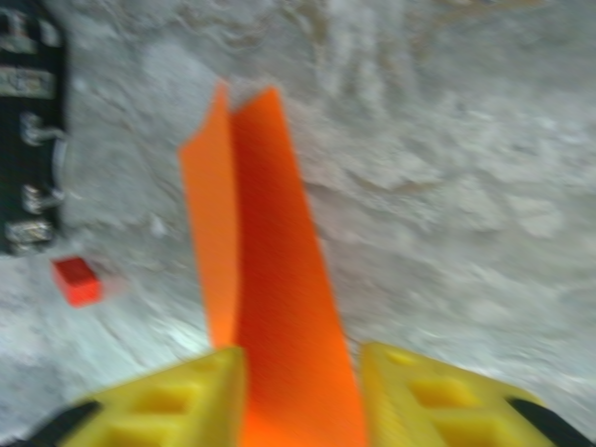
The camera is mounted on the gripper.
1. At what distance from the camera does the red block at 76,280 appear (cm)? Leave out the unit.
40.3
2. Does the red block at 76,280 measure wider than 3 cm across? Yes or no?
Yes.
